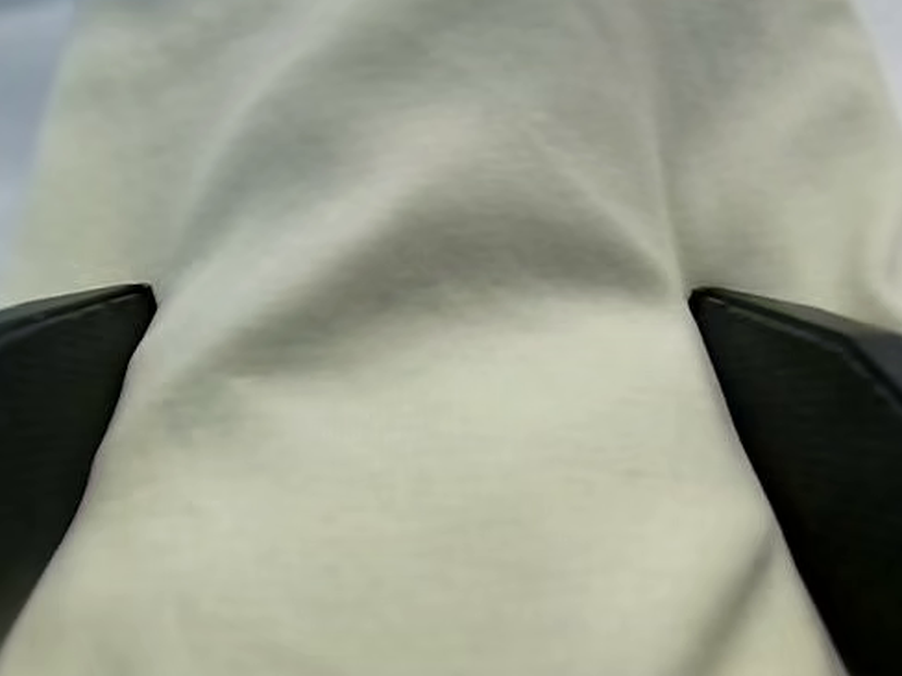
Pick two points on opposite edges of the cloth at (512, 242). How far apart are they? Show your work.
True size: about 15.4 cm
Edges: (21, 242), (901, 242)
Apparent size = 901 - 21 = 880 px
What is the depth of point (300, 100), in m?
0.087
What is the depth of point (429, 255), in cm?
8.1
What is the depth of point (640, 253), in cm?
8.6
